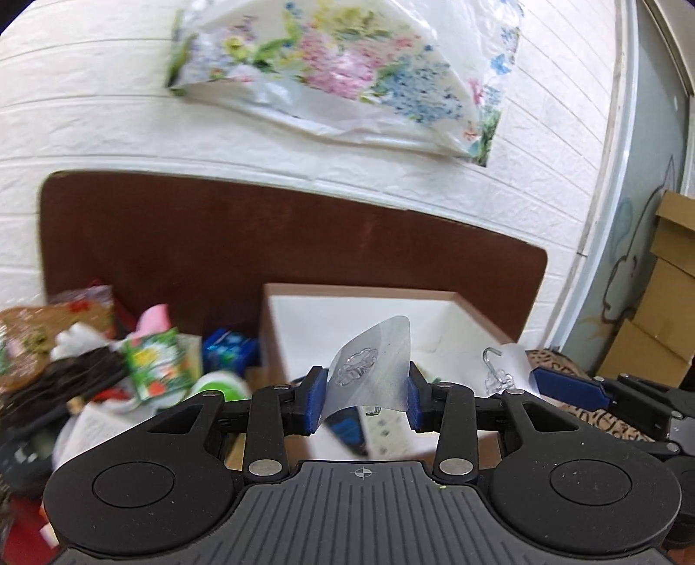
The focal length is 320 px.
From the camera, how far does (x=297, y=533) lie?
0.04m

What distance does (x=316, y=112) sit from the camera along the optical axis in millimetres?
338

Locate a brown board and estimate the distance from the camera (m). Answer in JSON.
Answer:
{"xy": [304, 244], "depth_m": 0.398}

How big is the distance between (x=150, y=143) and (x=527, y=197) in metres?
0.63

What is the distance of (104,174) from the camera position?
0.881ft

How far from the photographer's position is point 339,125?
0.35 m

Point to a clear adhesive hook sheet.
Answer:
[374, 365]

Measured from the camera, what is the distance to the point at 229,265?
0.37 meters

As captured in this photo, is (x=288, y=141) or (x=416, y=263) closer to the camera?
(x=288, y=141)

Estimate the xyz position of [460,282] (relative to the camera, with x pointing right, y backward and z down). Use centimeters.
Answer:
(16.3, -51.7, -2.2)

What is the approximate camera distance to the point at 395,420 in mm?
374

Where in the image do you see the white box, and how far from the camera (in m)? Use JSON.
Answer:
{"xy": [435, 317], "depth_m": 0.514}

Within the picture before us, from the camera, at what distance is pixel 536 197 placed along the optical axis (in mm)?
564

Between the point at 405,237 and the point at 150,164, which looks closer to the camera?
the point at 150,164

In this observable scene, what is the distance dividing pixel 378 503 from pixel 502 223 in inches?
23.42

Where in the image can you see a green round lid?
(222, 385)

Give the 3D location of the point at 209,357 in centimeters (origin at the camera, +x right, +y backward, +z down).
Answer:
(-18.2, -35.4, 7.4)

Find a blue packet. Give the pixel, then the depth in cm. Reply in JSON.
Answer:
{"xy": [230, 350], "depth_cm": 36.1}

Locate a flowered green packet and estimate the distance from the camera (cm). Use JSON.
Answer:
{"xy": [157, 365], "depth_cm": 26.0}

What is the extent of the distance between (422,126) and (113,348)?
446 millimetres

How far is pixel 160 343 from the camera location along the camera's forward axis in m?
0.27

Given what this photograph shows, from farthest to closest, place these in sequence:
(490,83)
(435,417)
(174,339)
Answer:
(490,83)
(174,339)
(435,417)

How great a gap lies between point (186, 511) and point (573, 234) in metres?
0.86
